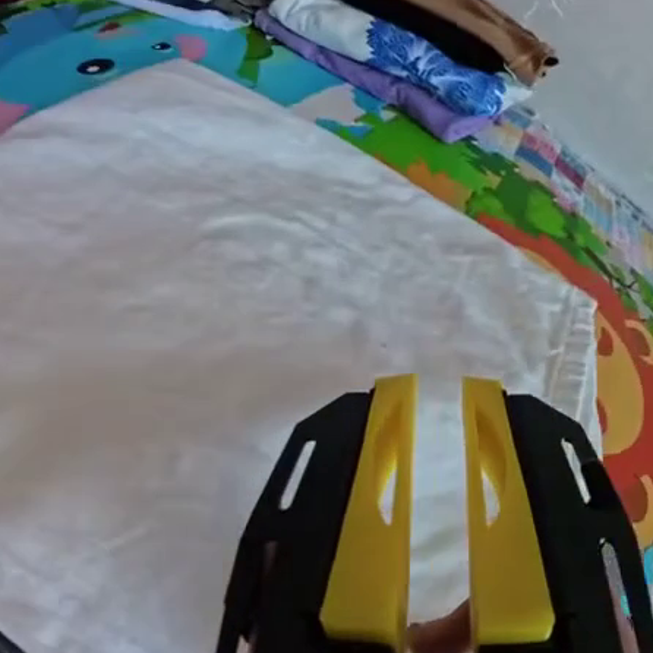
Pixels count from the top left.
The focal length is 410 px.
Given the surface at (116,561) and the surface at (374,19), return the one farther from the camera.
Farther: the surface at (374,19)

Kindly provide the distance between the surface at (431,466) and the surface at (122,492).
Roughly 19.1 centimeters in a straight line.

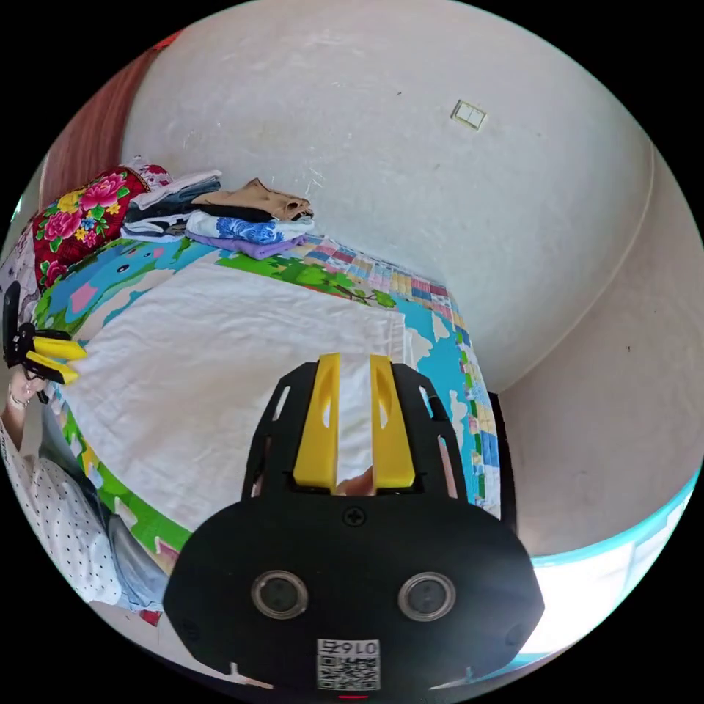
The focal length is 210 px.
Given the surface at (222,450) and the surface at (449,358), return the one farther from the camera.
Farther: the surface at (449,358)

Kindly provide the distance between the surface at (449,358) and the surface at (222,450).
Roughly 55.0 centimeters in a straight line.

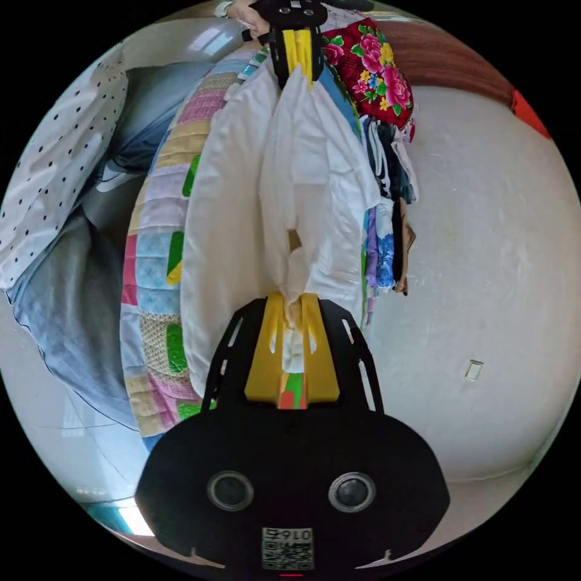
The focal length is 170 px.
Given the surface at (347,384) and the surface at (444,269), return the one farther from the camera.
Farther: the surface at (444,269)

Kindly provide the distance between the surface at (158,397) and the surface at (403,309).
Roughly 119.4 centimeters in a straight line.

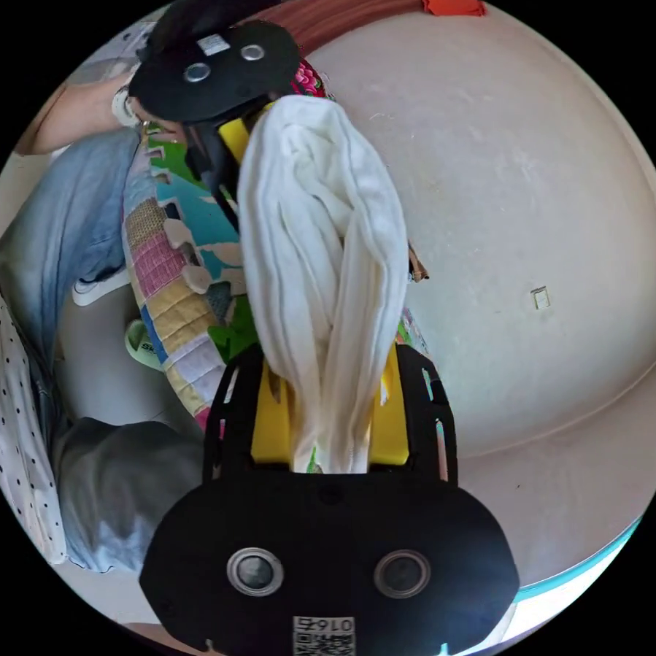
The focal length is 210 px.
Given the surface at (244,336) and the surface at (451,312), return the one farther from the camera.
Farther: the surface at (451,312)

Kindly provide the distance between the surface at (458,279) and the surface at (244,336).
Roughly 117.9 centimeters in a straight line.

